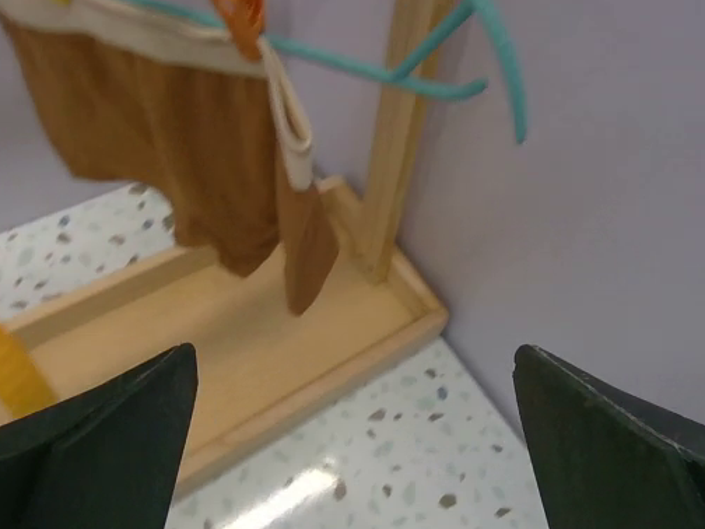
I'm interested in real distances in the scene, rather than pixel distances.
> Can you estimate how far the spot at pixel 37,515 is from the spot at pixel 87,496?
14 mm
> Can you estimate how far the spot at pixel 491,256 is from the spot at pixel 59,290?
488 mm
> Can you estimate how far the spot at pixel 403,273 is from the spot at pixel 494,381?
161 mm
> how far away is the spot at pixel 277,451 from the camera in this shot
570 mm
